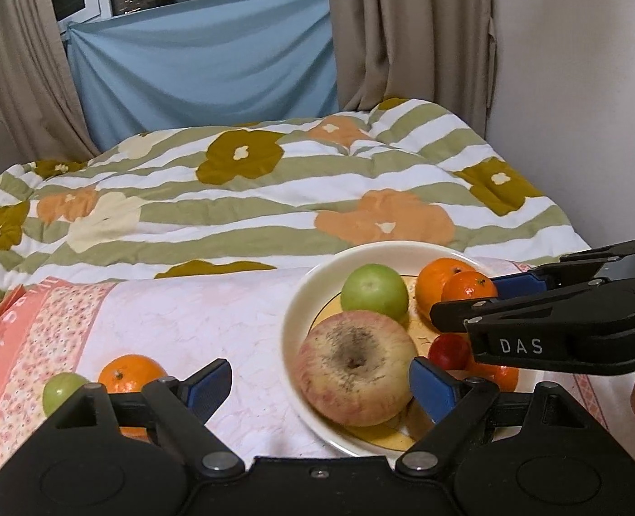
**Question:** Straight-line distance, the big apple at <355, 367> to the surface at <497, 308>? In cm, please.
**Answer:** 8.2 cm

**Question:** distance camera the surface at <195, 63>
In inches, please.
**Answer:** 46.4 in

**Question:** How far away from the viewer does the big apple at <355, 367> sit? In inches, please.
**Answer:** 7.0 in

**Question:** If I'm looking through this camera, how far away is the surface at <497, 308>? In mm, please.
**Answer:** 133 mm

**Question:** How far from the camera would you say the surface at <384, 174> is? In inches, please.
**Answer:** 30.5 in

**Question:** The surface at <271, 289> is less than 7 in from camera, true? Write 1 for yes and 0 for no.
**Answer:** 0

